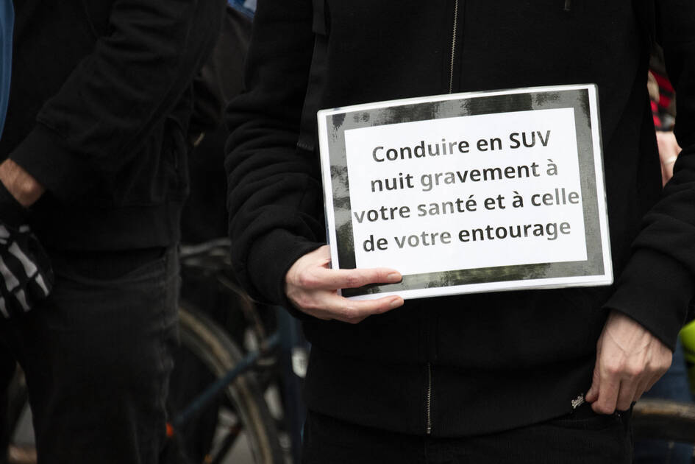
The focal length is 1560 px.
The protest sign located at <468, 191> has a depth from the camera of 153 centimeters.
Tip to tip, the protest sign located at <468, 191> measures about 28 centimeters.
